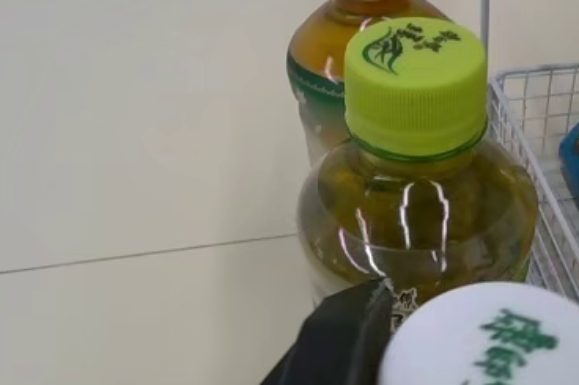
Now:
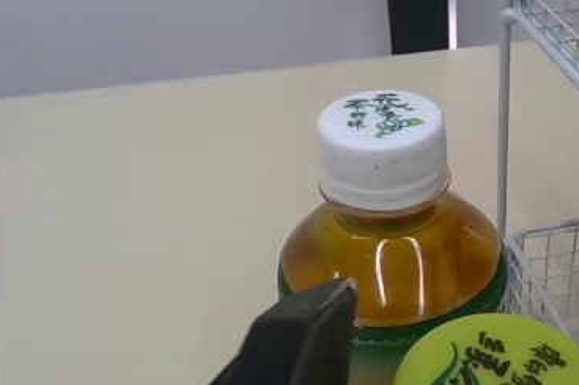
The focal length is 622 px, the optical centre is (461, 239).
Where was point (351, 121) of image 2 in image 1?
out of view
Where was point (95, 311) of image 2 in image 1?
[137, 137]
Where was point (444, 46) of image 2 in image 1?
out of view
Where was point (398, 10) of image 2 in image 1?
out of view
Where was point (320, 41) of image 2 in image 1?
out of view
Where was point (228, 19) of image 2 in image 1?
out of view
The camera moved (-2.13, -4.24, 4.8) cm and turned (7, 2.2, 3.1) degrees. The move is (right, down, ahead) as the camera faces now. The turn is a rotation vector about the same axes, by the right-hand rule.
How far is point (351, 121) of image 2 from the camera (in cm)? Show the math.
Same point in image 1: out of view, so can't triangulate
Estimated depth ~ 14.1 cm
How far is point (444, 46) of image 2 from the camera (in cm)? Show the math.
Same point in image 1: out of view, so can't triangulate
Estimated depth ~ 70.2 cm
